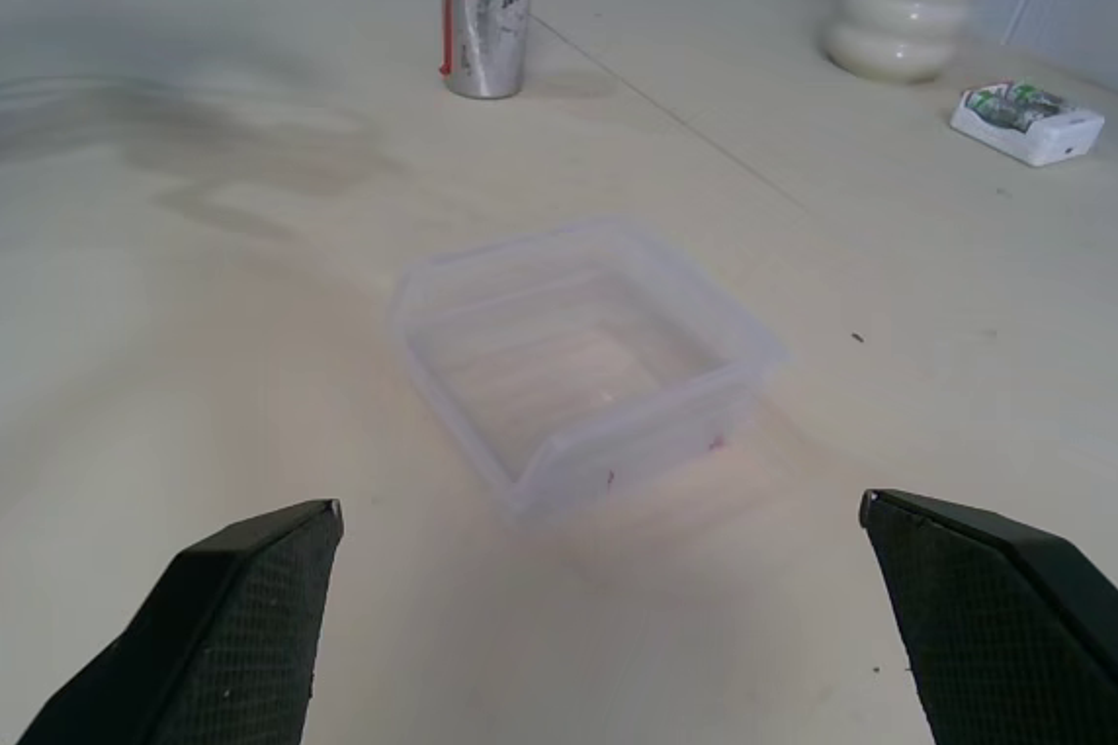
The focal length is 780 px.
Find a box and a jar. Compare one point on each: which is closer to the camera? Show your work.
Box: at (589, 364), depth ≈ 31.4 cm
Jar: at (896, 30), depth ≈ 55.4 cm
Compare the depths: 31.4 < 55.4
Closer to the camera: box
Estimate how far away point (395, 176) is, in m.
0.409
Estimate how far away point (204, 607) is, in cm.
6.7
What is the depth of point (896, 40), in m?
0.557
